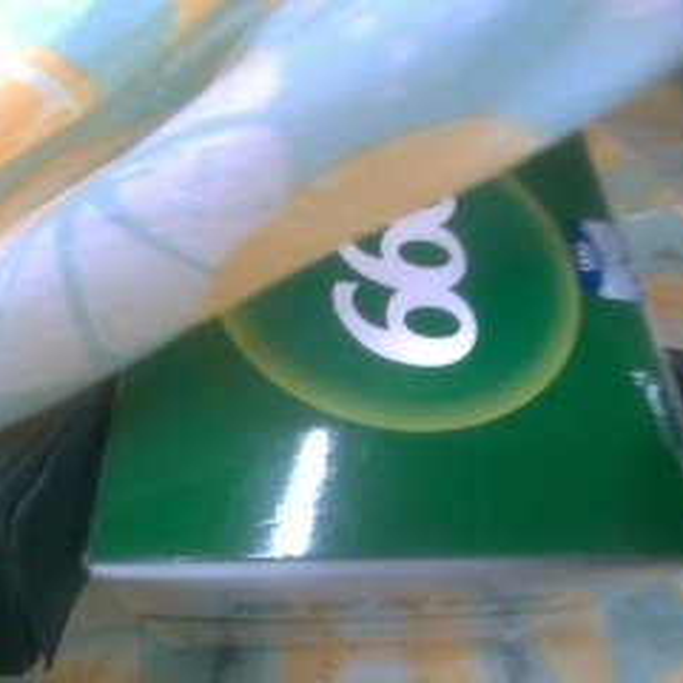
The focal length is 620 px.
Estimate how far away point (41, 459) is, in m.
0.063
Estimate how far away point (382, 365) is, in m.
0.069
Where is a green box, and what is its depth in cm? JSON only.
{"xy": [405, 459], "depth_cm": 6.5}
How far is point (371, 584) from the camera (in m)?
0.067
